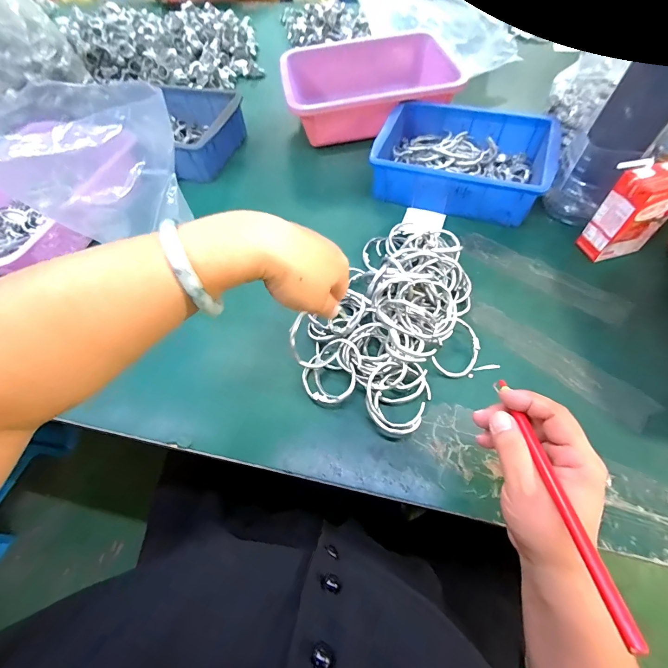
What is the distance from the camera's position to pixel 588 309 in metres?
0.419

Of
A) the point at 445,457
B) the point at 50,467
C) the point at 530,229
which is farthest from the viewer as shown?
the point at 50,467

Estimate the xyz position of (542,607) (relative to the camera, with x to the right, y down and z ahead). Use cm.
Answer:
(13.9, 18.2, 22.7)

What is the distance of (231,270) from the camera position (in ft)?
0.707

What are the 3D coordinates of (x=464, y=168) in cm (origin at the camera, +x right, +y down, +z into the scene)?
(18.5, -23.6, 48.5)

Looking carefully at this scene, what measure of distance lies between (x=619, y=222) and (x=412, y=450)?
362 mm

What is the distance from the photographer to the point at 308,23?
818 mm

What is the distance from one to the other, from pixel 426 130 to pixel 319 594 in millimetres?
637

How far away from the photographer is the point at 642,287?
425 mm

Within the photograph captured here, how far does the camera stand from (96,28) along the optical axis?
0.736 m

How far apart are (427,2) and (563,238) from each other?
26.66 inches

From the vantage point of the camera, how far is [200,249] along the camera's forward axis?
0.210 m

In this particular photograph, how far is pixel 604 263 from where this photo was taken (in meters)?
0.444

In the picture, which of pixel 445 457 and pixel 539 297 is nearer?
pixel 445 457

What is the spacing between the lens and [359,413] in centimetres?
37.9

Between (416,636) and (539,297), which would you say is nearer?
(416,636)

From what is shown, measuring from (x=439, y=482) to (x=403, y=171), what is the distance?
405mm

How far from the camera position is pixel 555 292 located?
431 mm

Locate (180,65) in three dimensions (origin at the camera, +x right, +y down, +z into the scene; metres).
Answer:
(-0.325, -0.570, 0.724)

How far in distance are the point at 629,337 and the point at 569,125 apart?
32.1 cm

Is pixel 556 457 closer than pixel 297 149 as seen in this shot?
Yes

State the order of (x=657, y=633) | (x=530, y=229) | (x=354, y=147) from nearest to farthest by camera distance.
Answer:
(x=530, y=229) < (x=354, y=147) < (x=657, y=633)

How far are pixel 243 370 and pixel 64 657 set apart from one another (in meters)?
0.282
